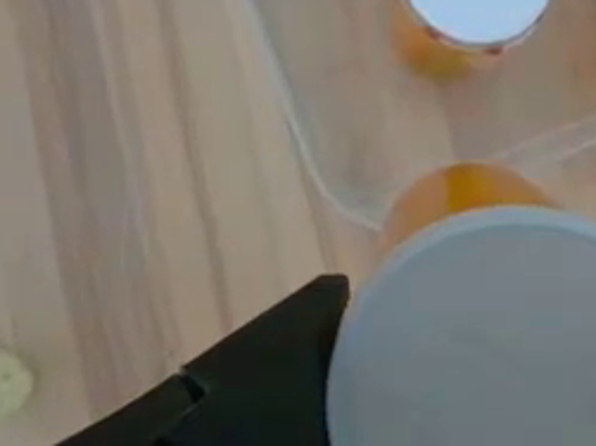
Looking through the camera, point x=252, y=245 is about 28.1 cm away.
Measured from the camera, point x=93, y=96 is 28.4 cm away.
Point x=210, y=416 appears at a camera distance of 6.9 cm.
